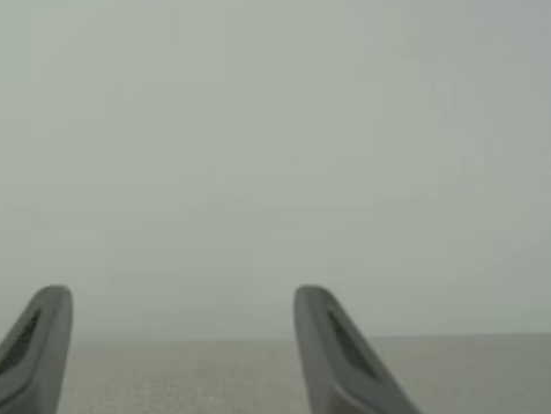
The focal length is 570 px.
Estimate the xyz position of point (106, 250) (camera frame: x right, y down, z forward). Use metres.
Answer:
(-0.203, 0.051, 0.662)

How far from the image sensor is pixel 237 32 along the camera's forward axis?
611mm

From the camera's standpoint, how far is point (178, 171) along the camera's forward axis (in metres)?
0.643

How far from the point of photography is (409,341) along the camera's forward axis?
503mm

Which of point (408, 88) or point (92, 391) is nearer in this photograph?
point (92, 391)

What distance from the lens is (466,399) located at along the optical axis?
1.325 feet

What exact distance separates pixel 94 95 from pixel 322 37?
0.822 feet

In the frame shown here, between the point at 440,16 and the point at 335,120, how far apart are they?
137mm

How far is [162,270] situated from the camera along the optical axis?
0.667 meters

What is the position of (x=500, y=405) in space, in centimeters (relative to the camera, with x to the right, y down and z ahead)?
(15.0, 13.4, 39.7)

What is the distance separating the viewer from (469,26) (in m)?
0.615

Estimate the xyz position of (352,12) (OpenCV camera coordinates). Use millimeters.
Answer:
(73, -192, 609)

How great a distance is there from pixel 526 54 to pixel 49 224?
542 millimetres

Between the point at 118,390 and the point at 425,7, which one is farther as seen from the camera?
the point at 425,7

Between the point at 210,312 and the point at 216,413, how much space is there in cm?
30.8

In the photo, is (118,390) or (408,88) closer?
(118,390)

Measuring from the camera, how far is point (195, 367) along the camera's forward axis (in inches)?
17.52

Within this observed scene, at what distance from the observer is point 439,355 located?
0.467 meters

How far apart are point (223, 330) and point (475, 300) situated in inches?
11.43

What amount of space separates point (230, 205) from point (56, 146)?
21.3cm

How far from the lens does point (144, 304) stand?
0.677 m
